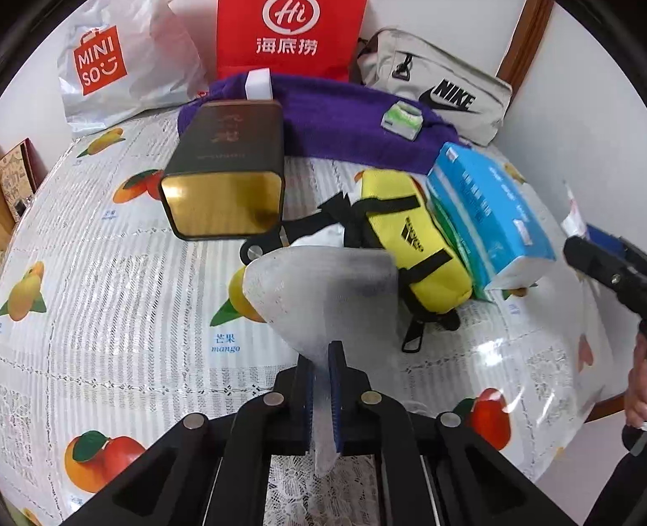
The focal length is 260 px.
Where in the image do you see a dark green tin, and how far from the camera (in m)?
(228,161), 0.136 m

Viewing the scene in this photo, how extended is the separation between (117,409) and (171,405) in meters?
0.040

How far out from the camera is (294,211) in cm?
20.8

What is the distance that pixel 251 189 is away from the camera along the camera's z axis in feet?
0.482

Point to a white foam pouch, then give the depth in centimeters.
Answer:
(324, 294), 12.2 centimeters

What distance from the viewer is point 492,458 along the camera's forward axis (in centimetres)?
4.2

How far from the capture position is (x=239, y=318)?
14.8 centimetres

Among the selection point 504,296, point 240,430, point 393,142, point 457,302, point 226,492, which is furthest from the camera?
point 393,142

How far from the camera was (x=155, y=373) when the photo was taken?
0.116m

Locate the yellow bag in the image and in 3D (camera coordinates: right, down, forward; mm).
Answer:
(411, 244), at (60, -13, 168)

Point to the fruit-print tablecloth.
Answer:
(95, 286)

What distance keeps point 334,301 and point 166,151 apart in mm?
259

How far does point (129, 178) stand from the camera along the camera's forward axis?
201 millimetres

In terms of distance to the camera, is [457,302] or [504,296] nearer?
[457,302]

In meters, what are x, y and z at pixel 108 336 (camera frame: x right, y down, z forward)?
(-0.141, 0.045, 0.118)

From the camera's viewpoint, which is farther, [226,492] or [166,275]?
[166,275]

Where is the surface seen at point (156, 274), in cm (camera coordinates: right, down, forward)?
(-11.7, 0.6, 15.3)

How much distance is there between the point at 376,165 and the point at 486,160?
133mm

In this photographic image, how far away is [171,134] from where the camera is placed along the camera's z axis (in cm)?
25.6

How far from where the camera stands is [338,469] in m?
0.106

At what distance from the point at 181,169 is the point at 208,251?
6.5cm
